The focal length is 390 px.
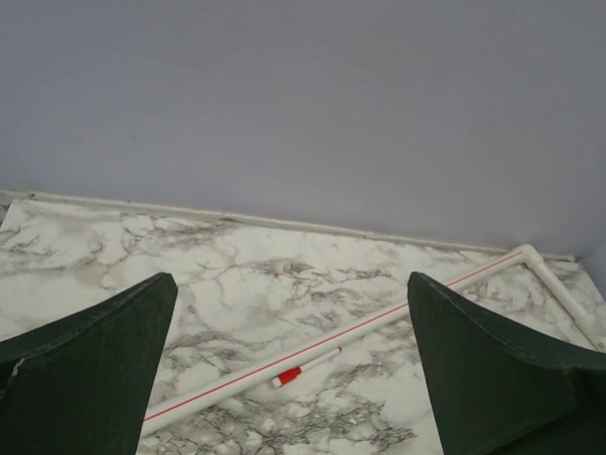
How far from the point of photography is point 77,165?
546 mm

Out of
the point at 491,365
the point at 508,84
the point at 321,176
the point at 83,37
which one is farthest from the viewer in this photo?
the point at 321,176

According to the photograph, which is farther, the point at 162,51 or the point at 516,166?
the point at 516,166

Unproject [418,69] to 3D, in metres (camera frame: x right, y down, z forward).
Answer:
(0.140, -0.191, 0.473)

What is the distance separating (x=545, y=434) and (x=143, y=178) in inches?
23.30

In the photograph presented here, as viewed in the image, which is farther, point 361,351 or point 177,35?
point 361,351

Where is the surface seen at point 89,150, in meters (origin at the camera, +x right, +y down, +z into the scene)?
(-0.286, -0.103, 0.528)

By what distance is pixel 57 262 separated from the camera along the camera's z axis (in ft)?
1.68

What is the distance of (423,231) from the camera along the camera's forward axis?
0.75 meters

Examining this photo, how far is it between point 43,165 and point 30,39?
0.615ft

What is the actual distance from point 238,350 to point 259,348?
28mm

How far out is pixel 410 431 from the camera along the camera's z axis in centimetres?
51.6

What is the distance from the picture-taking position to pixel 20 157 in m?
0.53

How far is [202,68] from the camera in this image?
0.45m

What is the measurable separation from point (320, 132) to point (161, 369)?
1.192ft

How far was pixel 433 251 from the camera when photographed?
752 mm

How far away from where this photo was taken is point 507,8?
421 millimetres

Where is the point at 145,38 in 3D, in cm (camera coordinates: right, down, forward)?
(-16.6, -19.9, 41.6)

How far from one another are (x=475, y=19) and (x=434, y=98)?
0.10m

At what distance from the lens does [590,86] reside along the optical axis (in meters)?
0.52

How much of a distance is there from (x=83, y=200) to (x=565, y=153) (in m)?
0.75

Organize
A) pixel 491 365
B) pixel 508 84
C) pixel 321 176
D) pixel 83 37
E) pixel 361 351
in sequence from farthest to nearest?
pixel 321 176 → pixel 361 351 → pixel 508 84 → pixel 83 37 → pixel 491 365

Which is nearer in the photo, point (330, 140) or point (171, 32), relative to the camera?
point (171, 32)
